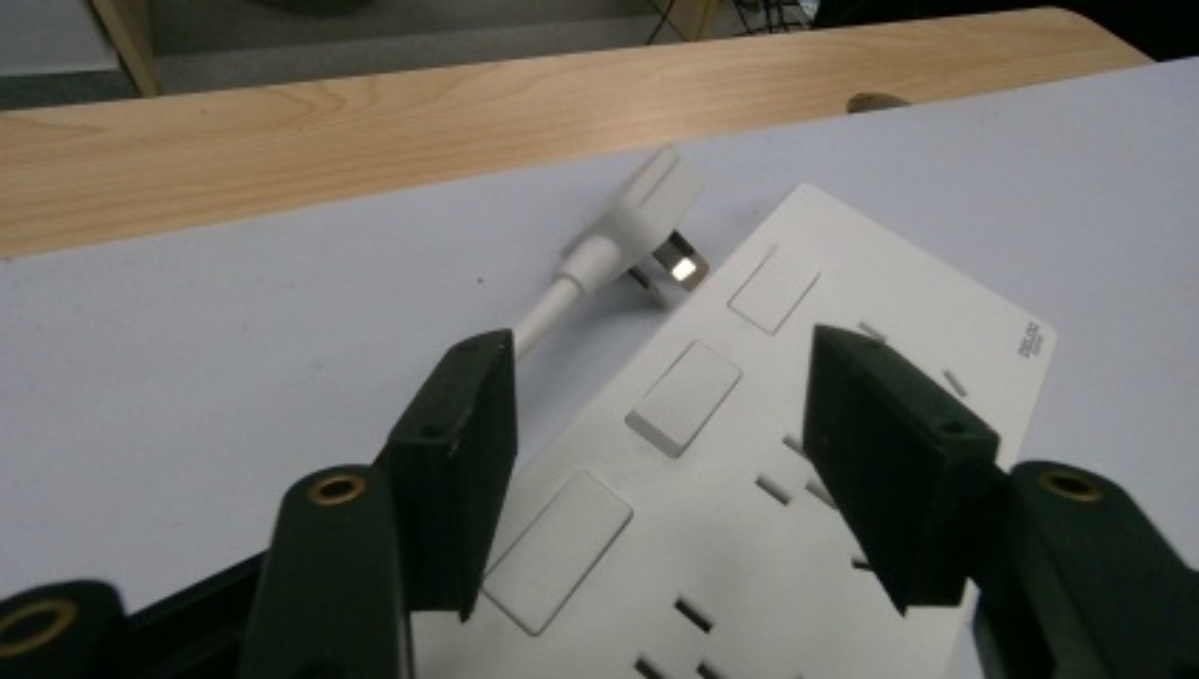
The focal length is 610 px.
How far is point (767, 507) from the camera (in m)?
0.125
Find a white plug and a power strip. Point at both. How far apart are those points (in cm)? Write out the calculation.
White plug: pixel (651, 202), depth ≈ 15.9 cm
Power strip: pixel (677, 572), depth ≈ 11.4 cm
Gap in the image plane ≈ 7.9 cm
Depth gap = 15.9 - 11.4 = 4.5 cm
Straight-line distance = sqrt(gap in the image plane^2 + depth gap^2) = sqrt(7.9^2 + 4.5^2) = 9.1 cm
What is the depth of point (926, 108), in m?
0.277
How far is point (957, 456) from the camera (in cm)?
6.6
